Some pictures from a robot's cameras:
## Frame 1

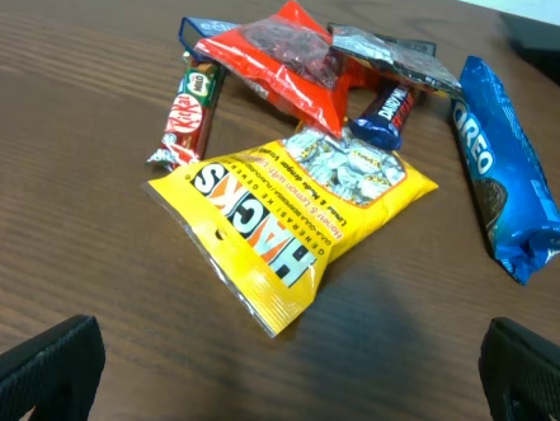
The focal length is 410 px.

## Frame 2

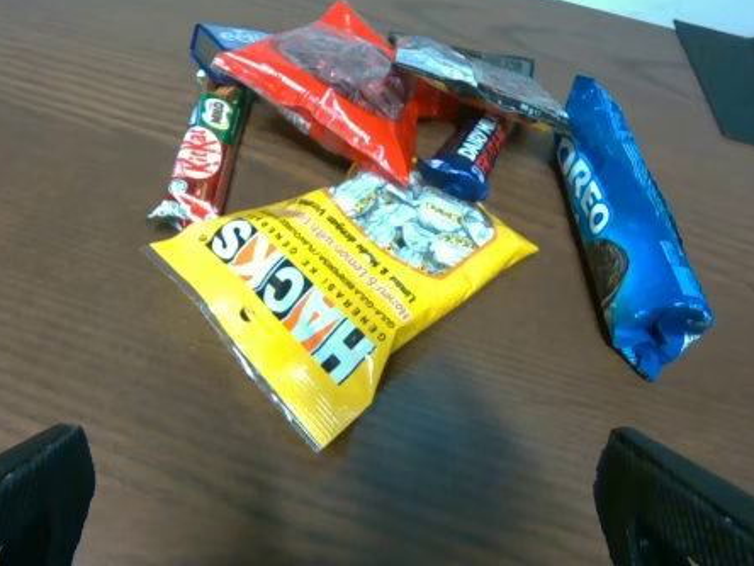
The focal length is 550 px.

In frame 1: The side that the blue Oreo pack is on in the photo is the right.
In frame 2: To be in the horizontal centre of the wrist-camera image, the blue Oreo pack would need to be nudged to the left.
